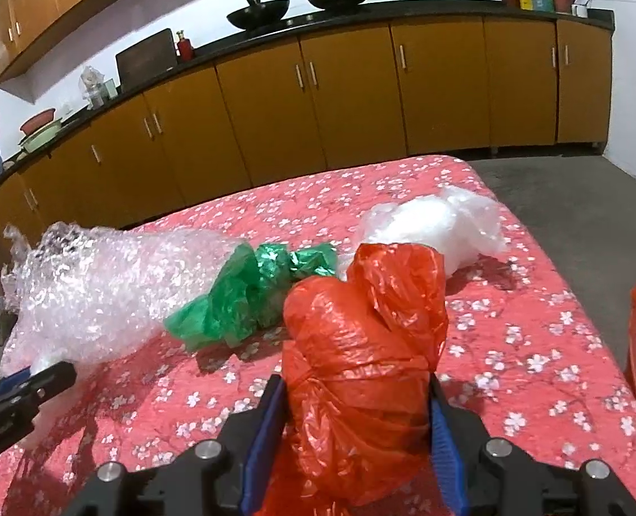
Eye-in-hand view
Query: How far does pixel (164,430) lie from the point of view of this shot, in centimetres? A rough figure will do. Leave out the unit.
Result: 17
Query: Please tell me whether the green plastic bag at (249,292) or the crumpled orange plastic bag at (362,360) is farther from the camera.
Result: green plastic bag
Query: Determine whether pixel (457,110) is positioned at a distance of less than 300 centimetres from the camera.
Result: yep
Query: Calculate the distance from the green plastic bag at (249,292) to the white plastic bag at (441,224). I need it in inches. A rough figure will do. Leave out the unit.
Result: 5
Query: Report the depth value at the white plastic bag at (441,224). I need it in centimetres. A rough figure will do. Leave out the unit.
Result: 19
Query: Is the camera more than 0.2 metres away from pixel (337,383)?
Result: nope
